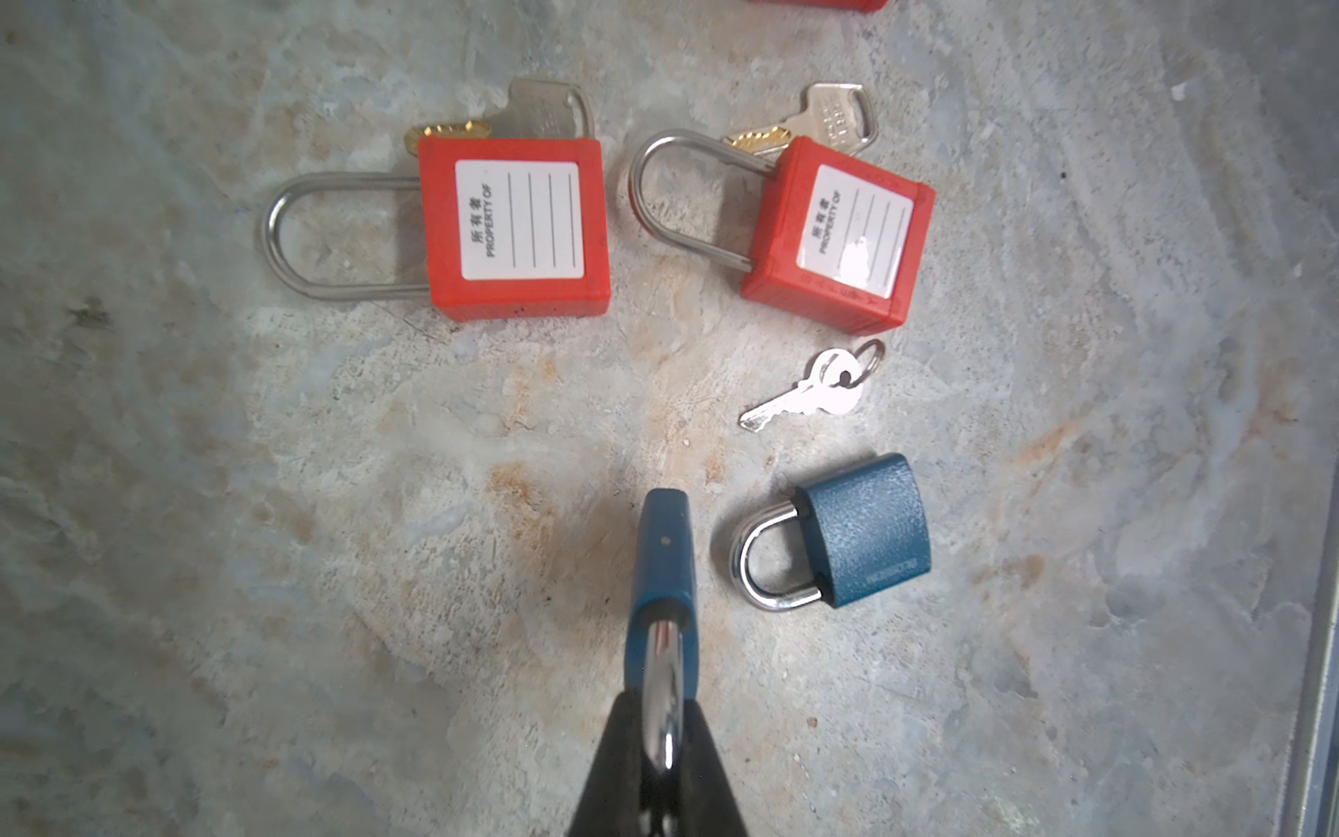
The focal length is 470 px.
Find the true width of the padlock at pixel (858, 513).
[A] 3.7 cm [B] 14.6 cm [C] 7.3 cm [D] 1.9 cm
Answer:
A
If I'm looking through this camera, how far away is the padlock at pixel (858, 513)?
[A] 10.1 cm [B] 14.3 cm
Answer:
B
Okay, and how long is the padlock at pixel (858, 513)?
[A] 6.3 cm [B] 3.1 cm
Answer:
A
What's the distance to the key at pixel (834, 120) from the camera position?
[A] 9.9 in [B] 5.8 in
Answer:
B
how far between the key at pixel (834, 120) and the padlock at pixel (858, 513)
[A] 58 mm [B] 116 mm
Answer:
B
